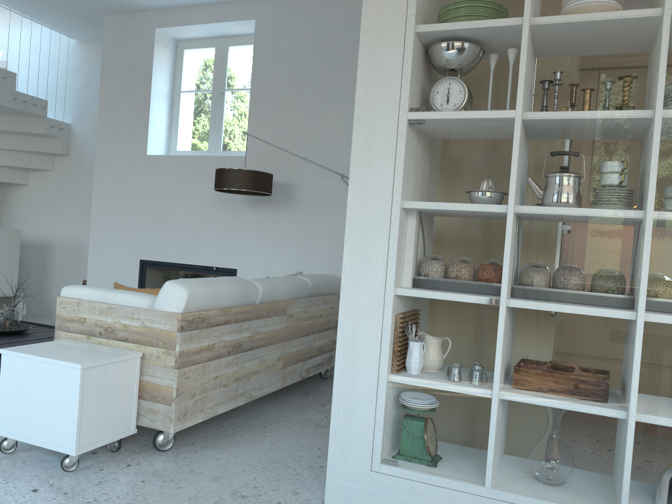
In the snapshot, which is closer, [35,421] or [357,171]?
[357,171]

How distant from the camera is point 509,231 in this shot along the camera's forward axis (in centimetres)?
211

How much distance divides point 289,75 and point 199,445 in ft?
10.9

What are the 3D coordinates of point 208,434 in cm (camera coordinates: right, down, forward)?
(-70, 96, 317)

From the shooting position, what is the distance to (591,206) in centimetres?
202

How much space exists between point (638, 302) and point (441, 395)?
763mm

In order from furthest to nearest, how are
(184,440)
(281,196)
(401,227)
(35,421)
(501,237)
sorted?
(281,196) > (184,440) > (35,421) > (401,227) > (501,237)

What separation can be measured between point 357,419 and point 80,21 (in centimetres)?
565

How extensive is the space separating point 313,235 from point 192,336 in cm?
227

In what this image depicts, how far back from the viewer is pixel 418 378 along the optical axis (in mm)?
2250

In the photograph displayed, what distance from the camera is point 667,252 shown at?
6.34 feet

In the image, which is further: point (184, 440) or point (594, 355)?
point (184, 440)

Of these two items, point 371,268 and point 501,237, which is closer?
point 501,237

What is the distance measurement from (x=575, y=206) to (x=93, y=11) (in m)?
5.47

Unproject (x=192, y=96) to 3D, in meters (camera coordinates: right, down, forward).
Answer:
(-1.44, -1.64, 5.86)

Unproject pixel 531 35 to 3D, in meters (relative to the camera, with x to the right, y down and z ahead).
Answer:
(0.71, -0.81, 2.10)

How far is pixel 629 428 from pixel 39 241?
6.77m

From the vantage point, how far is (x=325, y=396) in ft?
13.7

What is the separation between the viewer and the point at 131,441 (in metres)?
2.98

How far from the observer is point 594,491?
201 centimetres

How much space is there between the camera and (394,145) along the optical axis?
228 cm

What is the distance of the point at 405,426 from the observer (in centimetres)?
227

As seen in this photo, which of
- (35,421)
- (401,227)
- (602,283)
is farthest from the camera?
(35,421)
